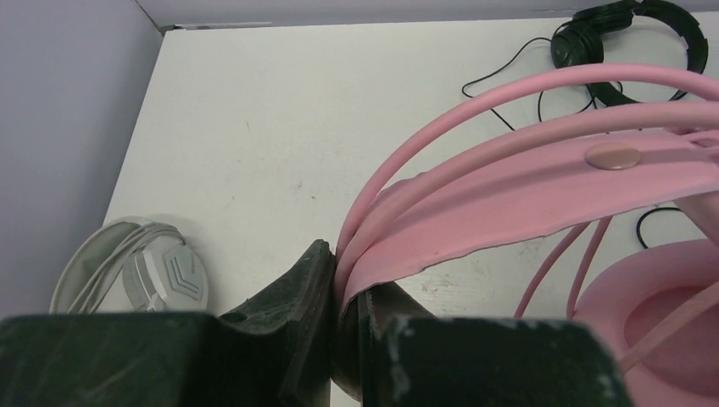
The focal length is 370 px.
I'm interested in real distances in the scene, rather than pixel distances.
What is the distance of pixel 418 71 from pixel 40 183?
534 millimetres

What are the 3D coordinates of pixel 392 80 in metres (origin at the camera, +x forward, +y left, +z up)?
(0.539, -0.052, 0.187)

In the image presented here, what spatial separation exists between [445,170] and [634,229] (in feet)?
1.460

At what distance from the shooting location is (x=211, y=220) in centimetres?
50.5

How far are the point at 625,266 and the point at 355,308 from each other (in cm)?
17.4

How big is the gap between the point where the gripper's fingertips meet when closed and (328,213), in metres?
0.337

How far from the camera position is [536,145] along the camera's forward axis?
0.091 m

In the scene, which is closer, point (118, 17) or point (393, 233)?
point (393, 233)

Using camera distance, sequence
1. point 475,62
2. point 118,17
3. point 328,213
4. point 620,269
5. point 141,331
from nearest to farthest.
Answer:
1. point 141,331
2. point 620,269
3. point 328,213
4. point 475,62
5. point 118,17

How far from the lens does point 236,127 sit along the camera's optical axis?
0.550 meters

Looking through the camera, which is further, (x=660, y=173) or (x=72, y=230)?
(x=72, y=230)

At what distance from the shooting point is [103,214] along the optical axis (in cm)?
54.7

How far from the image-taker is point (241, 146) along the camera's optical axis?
1.767 ft

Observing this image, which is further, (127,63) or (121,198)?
(127,63)

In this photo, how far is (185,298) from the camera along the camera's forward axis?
39.8cm

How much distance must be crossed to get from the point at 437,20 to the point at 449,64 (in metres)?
0.090

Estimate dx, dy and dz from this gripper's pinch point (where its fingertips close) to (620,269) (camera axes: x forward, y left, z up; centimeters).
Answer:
(4.7, -14.7, -1.6)

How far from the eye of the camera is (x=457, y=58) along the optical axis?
0.537 meters

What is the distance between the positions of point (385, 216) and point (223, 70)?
586 mm

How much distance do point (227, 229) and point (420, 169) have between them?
0.272 meters

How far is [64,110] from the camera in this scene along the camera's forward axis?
1.632 ft

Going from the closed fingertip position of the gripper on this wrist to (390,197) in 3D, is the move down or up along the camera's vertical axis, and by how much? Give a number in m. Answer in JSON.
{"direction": "up", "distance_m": 0.020}

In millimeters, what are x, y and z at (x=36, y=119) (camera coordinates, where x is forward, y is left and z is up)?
(462, 410, 113)

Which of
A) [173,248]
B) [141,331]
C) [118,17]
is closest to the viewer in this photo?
[141,331]

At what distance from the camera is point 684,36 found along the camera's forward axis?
0.479m

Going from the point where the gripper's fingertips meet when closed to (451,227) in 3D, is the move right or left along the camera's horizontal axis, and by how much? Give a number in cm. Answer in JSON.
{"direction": "right", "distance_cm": 2.9}

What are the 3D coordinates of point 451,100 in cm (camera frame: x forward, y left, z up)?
(51.4, -13.2, 15.1)
